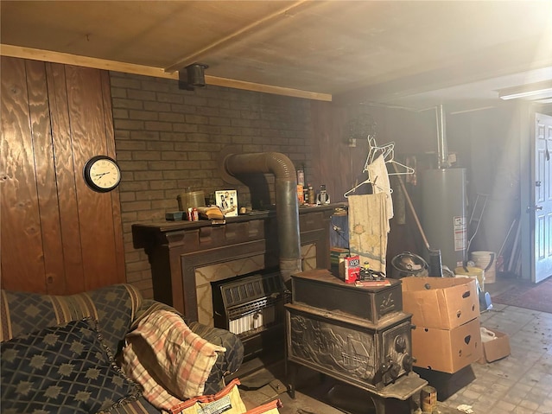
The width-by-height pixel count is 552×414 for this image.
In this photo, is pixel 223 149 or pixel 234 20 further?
pixel 223 149

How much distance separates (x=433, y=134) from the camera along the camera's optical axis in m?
5.28

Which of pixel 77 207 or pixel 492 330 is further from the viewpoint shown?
pixel 492 330

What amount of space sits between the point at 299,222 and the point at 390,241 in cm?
187

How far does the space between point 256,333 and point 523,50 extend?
2.78m

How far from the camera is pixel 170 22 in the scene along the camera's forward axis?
2109mm

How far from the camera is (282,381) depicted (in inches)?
115

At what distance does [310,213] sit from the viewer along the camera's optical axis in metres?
3.58

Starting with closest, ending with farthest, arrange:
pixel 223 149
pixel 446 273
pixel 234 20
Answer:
1. pixel 234 20
2. pixel 223 149
3. pixel 446 273

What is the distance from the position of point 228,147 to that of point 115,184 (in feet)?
3.25

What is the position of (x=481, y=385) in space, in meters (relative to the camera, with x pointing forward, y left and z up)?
(2.73, -1.39, -1.21)

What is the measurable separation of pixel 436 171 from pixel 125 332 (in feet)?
12.4

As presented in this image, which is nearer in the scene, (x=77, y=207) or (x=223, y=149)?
(x=77, y=207)

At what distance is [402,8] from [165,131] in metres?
1.78

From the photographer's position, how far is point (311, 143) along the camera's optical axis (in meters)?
3.99

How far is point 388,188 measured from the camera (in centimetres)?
306

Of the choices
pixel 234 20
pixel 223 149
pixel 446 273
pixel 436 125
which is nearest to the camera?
pixel 234 20

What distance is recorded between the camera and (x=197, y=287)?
9.50ft

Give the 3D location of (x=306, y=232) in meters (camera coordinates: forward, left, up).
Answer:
(3.57, -0.27, -0.23)

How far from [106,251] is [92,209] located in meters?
0.30

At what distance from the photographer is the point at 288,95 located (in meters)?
3.76

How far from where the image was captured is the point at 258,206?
3.54m

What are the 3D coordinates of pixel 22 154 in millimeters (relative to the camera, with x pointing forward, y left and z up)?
(2392, 1506, 312)
